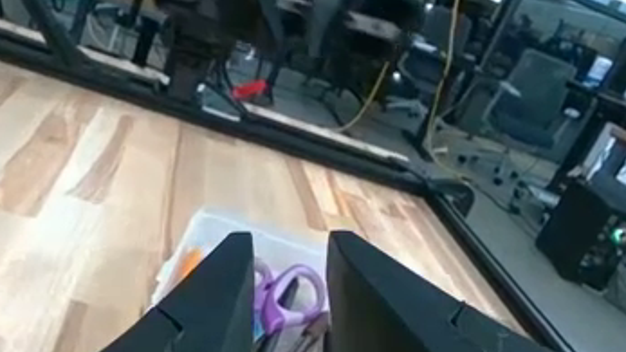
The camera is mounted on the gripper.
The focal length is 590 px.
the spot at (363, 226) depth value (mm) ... 660
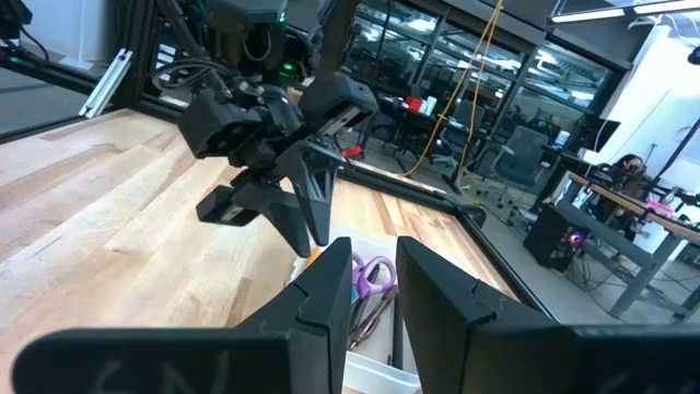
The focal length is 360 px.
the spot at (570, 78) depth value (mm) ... 4317
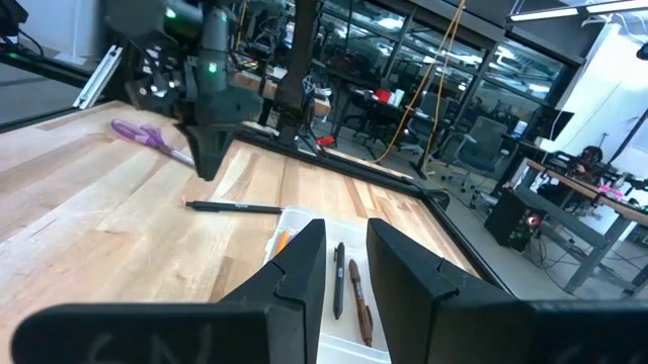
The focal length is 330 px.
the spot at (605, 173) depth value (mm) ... 2842
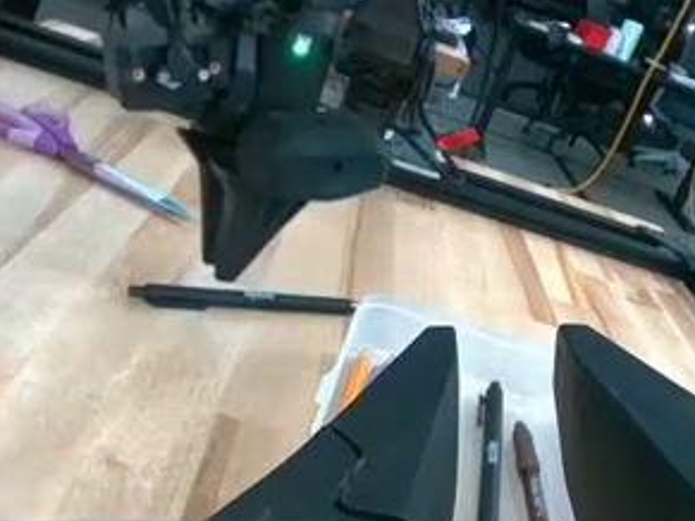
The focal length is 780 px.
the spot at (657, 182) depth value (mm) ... 4217
